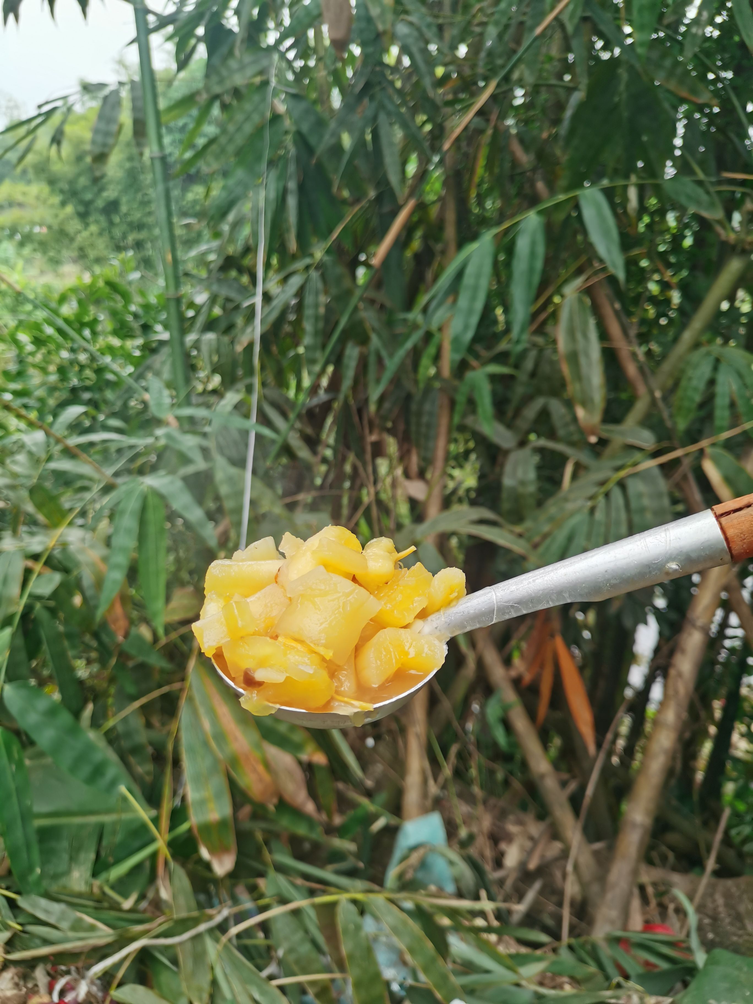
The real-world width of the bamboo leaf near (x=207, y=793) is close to 3.6 cm.
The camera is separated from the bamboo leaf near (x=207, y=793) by 85.7 cm.
